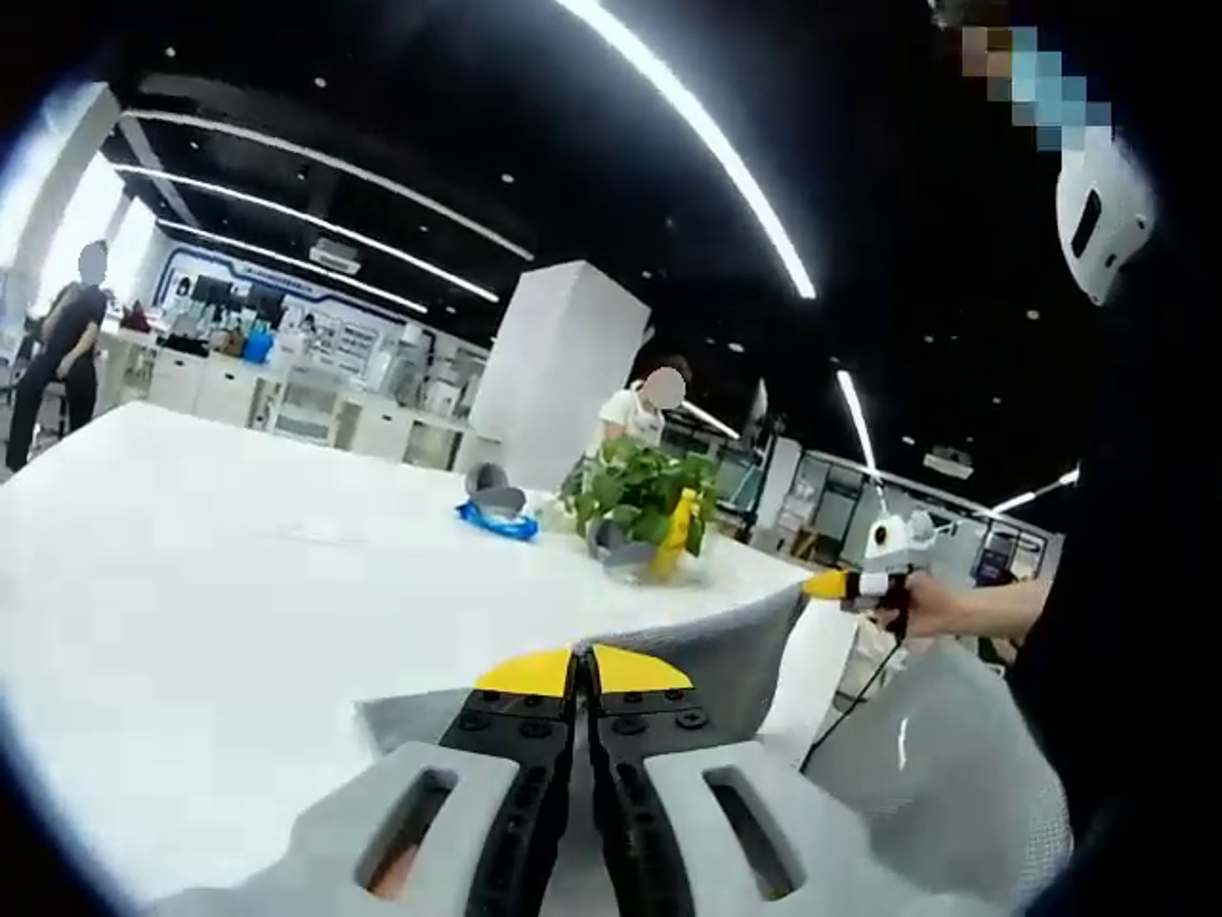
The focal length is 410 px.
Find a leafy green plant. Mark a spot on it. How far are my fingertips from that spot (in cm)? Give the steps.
Where the fingertips would meet: at (588, 620), depth ≈ 12.4 cm
Leafy green plant: at (634, 482), depth ≈ 88.3 cm
Forward = object depth - fingertip depth = 88.3 - 12.4 = 75.9 cm
Right of the fingertips ≈ 8.7 cm
Down from the fingertips ≈ -1.1 cm
Distance = √(forward² + right² + down²) = √(75.9² + 8.7² + (-1.1)²) = 76.4 cm
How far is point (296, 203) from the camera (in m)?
2.995
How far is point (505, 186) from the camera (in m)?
2.708
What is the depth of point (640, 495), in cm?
88.1
